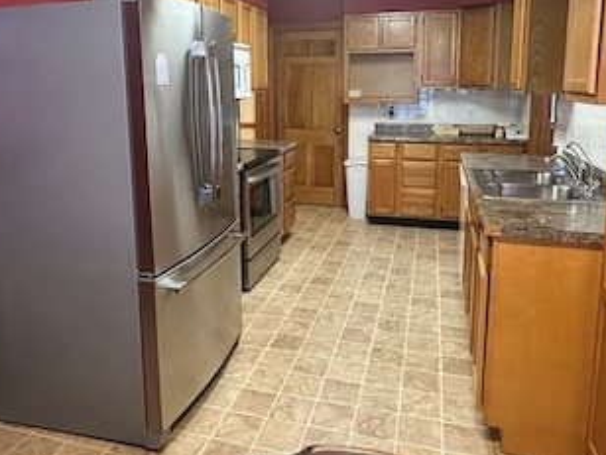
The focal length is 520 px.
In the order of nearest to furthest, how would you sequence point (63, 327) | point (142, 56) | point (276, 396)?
1. point (142, 56)
2. point (63, 327)
3. point (276, 396)

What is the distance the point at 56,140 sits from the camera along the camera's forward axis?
77.4 inches

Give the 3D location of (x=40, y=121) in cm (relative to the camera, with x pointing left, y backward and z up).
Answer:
(104, -196, 43)

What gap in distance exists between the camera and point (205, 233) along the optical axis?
2377 millimetres

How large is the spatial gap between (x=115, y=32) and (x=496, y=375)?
1976mm

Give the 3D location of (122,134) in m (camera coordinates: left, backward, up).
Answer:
(0.68, -1.89, 0.36)

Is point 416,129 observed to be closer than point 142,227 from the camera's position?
No

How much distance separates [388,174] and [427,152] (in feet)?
1.46

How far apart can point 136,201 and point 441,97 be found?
435cm

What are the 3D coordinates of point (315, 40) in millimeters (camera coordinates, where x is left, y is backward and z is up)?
(-135, -5664, 2165)

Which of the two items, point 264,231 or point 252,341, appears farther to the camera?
point 264,231

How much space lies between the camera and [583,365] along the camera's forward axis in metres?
2.08

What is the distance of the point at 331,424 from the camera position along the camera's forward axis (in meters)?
2.42

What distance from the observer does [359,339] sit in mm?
3137

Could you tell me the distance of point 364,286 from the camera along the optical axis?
12.7 feet

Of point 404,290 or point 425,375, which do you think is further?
point 404,290

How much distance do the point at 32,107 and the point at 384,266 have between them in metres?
2.98

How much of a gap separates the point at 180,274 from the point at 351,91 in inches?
153

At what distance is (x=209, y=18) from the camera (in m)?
2.23

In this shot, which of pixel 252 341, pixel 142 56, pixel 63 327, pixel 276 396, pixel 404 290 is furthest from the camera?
pixel 404 290

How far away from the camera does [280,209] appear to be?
4.40 metres

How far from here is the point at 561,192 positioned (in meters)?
2.82

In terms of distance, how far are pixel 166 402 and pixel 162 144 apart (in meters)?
1.05
